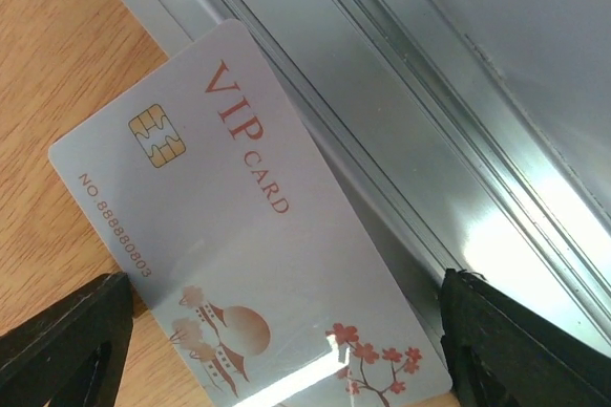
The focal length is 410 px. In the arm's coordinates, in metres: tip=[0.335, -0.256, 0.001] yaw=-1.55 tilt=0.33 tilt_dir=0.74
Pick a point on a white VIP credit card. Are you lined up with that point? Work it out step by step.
White VIP credit card: pixel (197, 174)
Where the gripper would land: (283, 302)
Gap right in the picture ≈ -0.015 m
Gap up in the picture ≈ 0.031 m
Picture right, in the arm's axes = (cos(yaw), sin(yaw)) = (cos(-1.55), sin(-1.55)) = (0.021, -1.000)
Picture up, in the arm's axes = (-sin(yaw), cos(yaw)) = (1.000, 0.021)
Move = gap right × picture right + gap up × picture up = -0.015 × (0.021, -1.000) + 0.031 × (1.000, 0.021) = (0.031, 0.016) m
Goal = tip + move = (0.335, -0.256) + (0.031, 0.016) = (0.366, -0.240) m
Length of the move = √(0.031² + 0.016²) = 0.035 m
Lined up (within 0.02 m)? 0.035 ≥ 0.02, so no
